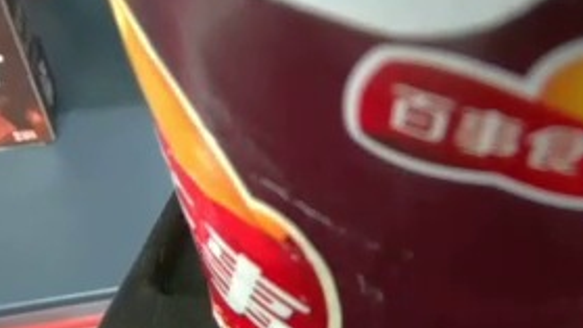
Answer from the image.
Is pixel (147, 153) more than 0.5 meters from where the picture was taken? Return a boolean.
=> false
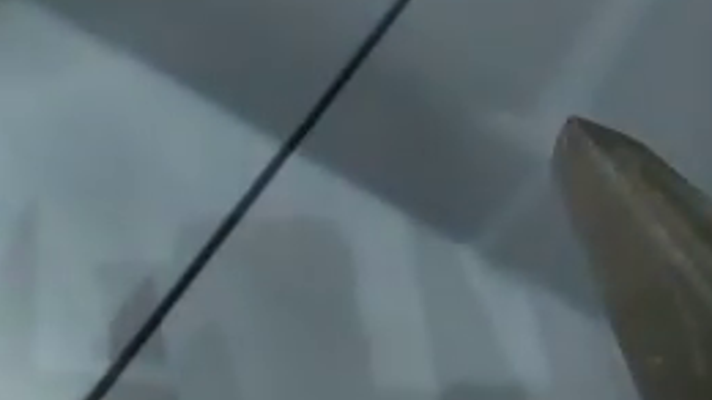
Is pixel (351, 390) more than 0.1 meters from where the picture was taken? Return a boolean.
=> true
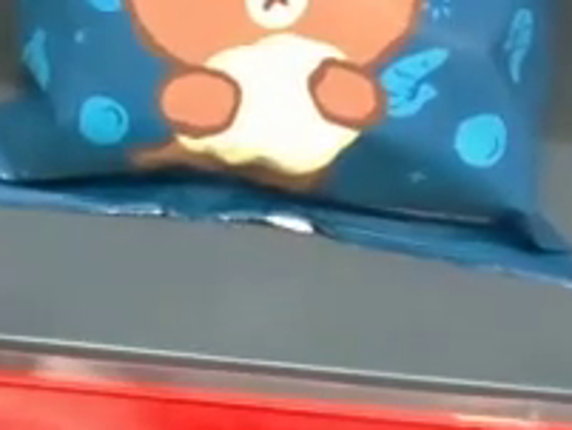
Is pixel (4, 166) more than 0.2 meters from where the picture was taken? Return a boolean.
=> true
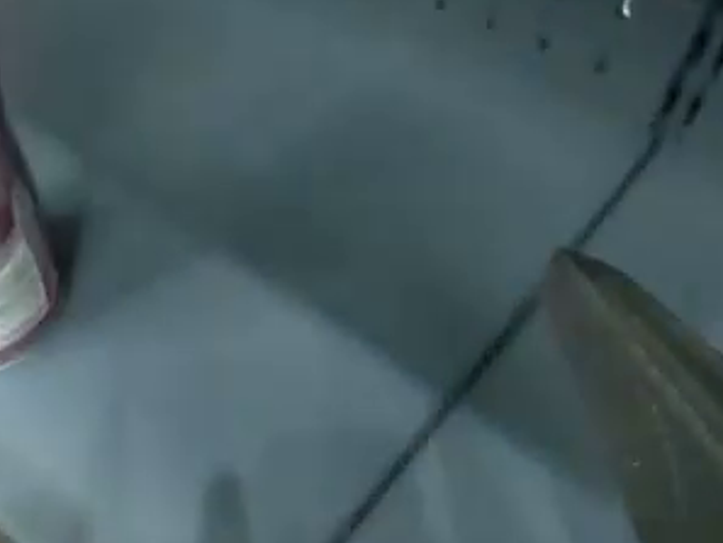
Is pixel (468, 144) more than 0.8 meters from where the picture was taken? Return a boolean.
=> false
